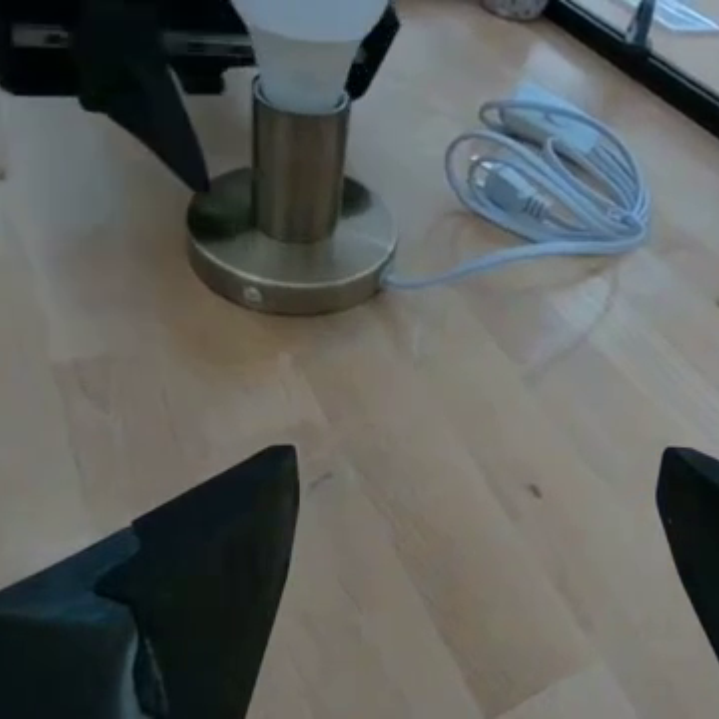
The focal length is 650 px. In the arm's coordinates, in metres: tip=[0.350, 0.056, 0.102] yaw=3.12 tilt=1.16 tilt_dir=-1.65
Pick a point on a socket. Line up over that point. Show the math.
Socket: pixel (296, 210)
Going straight down, the gripper lands at: (400, 696)
Gap right in the image ≈ -0.055 m
Gap up in the image ≈ 0.177 m
Image right, in the arm's axes = (cos(yaw), sin(yaw)) = (cos(3.12), sin(3.12)) = (-1.000, 0.022)
Image up, in the arm's axes = (-sin(yaw), cos(yaw)) = (-0.022, -1.000)
Move = gap right × image right + gap up × image up = -0.055 × (-1.000, 0.022) + 0.177 × (-0.022, -1.000) = (0.051, -0.178) m
Target = tip + move = (0.350, 0.056) + (0.051, -0.178) = (0.401, -0.122) m
Length of the move = √(0.051² + (-0.178)²) = 0.185 m
Lined up already (within 0.02 m)? 0.185 ≥ 0.02, so no
